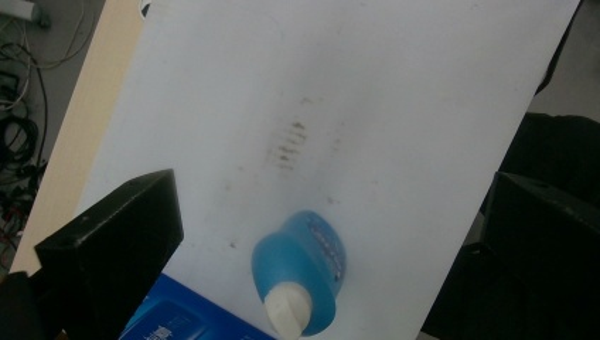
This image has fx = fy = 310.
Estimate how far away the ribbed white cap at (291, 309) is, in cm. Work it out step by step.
Real size ≈ 2.9 cm
Edge pixels: (271, 319), (310, 300)
Apparent size = √((310 − 271)² + (319 − 300)²) = 43 px
Depth = focal length × real size / apparent size = 310 × 2.9 / 43 = 20.9 cm
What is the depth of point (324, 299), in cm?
22.6
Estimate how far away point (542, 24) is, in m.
0.344
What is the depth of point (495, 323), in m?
0.423
